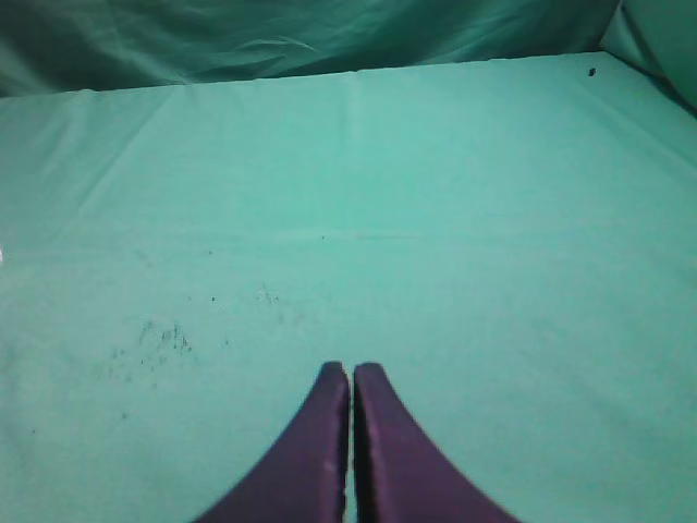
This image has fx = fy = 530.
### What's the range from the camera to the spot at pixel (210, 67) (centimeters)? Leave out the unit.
72.3

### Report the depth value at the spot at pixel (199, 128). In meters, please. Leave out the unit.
0.583

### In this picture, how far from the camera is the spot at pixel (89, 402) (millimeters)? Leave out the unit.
300

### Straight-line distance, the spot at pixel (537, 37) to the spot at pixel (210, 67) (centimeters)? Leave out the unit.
42.1

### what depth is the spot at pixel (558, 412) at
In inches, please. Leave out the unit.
10.4

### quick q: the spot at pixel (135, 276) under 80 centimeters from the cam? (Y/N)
Y.

